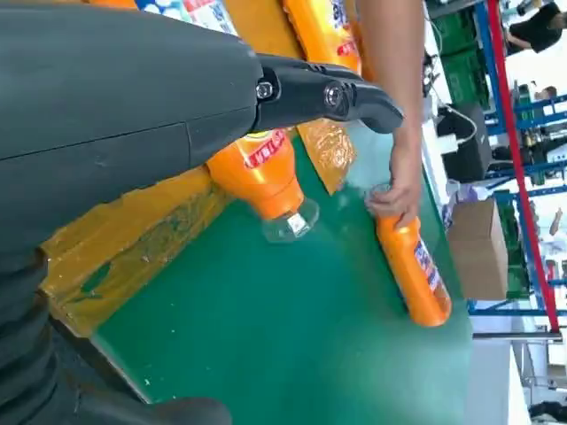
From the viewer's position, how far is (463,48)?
6.152ft

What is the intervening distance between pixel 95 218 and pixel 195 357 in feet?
0.448

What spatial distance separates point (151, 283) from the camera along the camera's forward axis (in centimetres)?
29.2

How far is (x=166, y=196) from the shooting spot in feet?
1.029

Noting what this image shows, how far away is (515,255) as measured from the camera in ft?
6.913

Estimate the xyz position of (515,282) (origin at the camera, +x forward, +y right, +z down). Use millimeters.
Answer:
(2155, 1373, 417)

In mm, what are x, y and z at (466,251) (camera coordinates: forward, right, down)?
(873, 434, 93)

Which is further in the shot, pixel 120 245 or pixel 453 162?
pixel 453 162

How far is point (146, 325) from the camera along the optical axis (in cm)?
28.5

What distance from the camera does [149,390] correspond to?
0.280m

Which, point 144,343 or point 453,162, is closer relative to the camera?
point 144,343

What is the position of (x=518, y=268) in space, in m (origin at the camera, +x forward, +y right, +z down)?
(2.126, 1.376, 0.329)

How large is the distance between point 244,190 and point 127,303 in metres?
0.128

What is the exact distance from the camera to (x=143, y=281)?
0.943 feet

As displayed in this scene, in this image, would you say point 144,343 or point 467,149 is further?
point 467,149

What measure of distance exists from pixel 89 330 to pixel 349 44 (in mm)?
408

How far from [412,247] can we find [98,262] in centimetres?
44.9

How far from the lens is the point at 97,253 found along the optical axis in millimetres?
263

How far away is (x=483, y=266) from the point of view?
86.9 cm

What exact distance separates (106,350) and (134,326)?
23 millimetres

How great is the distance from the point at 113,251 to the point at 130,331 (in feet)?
0.193
